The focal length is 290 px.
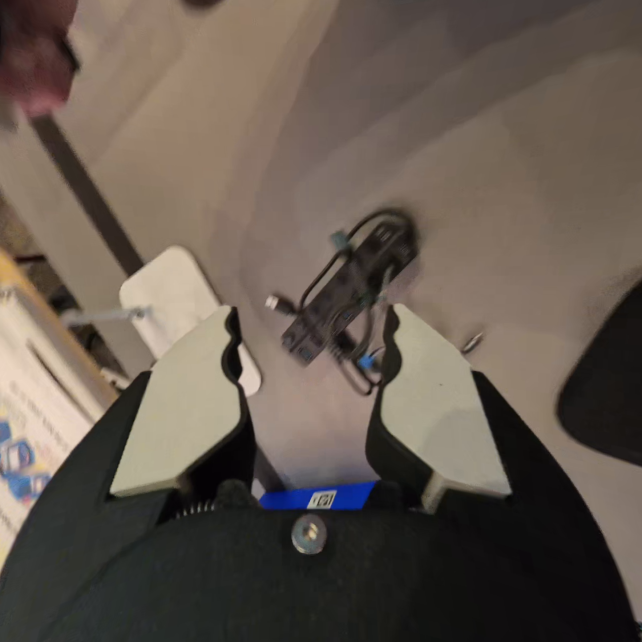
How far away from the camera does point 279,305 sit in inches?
13.64

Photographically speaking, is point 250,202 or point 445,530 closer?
point 445,530

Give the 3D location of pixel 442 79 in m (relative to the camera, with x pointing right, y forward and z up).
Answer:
(0.095, 0.242, 0.191)

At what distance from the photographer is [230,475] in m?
0.070

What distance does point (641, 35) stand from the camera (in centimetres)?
20.4

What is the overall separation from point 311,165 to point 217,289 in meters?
0.188

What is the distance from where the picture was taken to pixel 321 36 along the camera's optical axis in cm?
25.7

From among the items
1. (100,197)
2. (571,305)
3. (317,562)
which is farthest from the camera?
(100,197)

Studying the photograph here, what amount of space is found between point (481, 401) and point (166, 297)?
1.387 feet

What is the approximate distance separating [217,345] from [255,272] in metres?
0.269

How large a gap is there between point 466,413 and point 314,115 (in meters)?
0.299

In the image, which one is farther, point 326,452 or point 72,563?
point 326,452

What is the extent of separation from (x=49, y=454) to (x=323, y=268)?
30.7 cm

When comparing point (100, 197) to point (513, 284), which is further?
point (100, 197)

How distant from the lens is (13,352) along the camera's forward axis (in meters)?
0.233

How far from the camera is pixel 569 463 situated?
30.9cm

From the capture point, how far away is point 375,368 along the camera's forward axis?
31.9 centimetres

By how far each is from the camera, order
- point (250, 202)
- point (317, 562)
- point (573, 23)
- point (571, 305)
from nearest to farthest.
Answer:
1. point (317, 562)
2. point (573, 23)
3. point (571, 305)
4. point (250, 202)

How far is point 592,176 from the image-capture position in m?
0.233

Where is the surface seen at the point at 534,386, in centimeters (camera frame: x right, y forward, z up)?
(21.0, 29.6, -6.6)

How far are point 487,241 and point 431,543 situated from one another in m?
0.277

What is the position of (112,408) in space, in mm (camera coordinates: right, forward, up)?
(-55, 74, -23)

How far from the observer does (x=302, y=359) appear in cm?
33.4
